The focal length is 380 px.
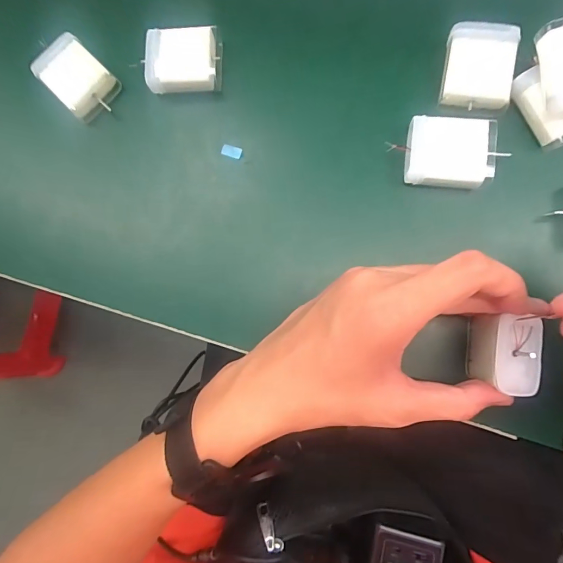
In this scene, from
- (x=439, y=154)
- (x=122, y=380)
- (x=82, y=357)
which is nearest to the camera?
(x=439, y=154)

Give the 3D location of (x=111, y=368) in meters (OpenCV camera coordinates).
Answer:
(-0.535, 0.272, 1.179)

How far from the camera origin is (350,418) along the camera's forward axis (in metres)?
0.198

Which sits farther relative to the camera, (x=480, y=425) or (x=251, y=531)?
(x=251, y=531)

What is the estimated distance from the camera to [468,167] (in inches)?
9.16

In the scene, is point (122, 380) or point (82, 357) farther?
point (122, 380)

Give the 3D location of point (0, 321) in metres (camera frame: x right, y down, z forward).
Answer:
(-0.698, 0.100, 0.932)

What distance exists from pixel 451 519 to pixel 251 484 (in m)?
0.191

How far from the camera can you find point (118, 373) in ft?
3.945

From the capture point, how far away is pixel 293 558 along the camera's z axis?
0.317 metres

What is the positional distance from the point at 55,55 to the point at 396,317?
0.983ft

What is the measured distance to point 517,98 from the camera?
0.240 meters

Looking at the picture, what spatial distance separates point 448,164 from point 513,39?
0.089 metres

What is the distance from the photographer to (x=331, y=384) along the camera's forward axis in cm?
18.6

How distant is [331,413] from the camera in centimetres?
19.5

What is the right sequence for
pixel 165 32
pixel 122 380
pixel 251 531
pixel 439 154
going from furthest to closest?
1. pixel 122 380
2. pixel 251 531
3. pixel 165 32
4. pixel 439 154

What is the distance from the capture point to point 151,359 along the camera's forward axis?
126.3 centimetres

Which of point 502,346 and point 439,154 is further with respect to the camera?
point 439,154

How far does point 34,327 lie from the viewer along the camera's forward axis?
917 mm

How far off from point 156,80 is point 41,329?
881 millimetres

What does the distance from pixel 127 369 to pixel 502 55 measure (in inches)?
48.89

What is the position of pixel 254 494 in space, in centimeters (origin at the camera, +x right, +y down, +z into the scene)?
(-2.4, 19.4, 34.2)

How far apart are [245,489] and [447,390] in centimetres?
23.2
